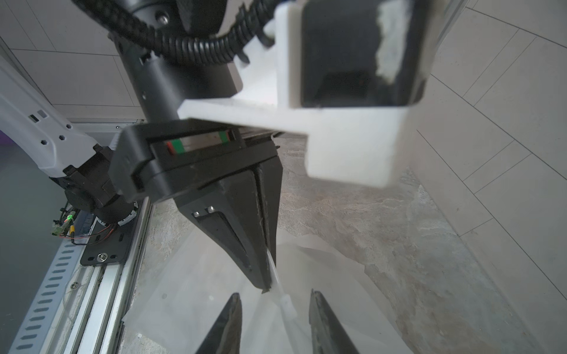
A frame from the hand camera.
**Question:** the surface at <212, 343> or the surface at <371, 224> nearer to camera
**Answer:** Between the surface at <212, 343> and the surface at <371, 224>, the lens is nearest to the surface at <212, 343>.

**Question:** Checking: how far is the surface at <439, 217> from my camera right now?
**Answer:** The surface at <439, 217> sits 51.4 cm from the camera.

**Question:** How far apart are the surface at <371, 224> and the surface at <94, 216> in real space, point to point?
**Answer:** The distance of the surface at <371, 224> from the surface at <94, 216> is about 60.5 cm.

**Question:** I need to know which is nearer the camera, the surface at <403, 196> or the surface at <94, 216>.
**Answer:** Of the two, the surface at <403, 196> and the surface at <94, 216>, the one nearest the camera is the surface at <94, 216>.

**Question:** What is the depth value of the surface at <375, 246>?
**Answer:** The surface at <375, 246> is at a depth of 44.7 cm.

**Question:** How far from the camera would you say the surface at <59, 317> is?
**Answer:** The photo places the surface at <59, 317> at a depth of 30.9 cm.

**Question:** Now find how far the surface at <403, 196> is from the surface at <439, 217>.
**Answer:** The segment joining the surface at <439, 217> and the surface at <403, 196> has a length of 9.4 cm.

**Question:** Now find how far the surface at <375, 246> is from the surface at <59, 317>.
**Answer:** Straight-line distance, the surface at <59, 317> to the surface at <375, 246>: 58.2 cm.

